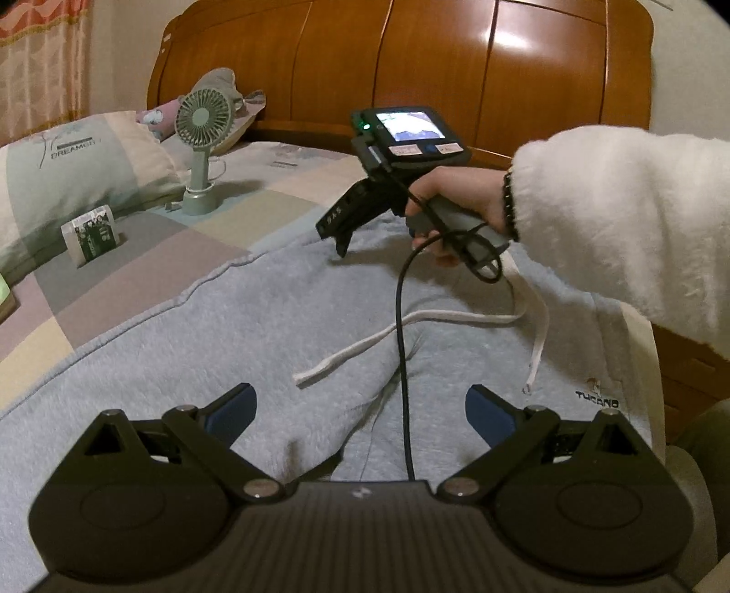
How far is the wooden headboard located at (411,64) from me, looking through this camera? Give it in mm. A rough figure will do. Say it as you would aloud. Six hundred seventeen millimetres
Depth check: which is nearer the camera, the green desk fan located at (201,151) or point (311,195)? The green desk fan located at (201,151)
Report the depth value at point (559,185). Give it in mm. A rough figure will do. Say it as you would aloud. One hundred eighty-one millimetres
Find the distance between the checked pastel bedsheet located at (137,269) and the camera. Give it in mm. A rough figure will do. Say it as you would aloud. Three hundred fifty-nine millimetres
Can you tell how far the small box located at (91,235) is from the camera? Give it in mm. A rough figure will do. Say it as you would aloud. Three hundred fifty-seven millimetres
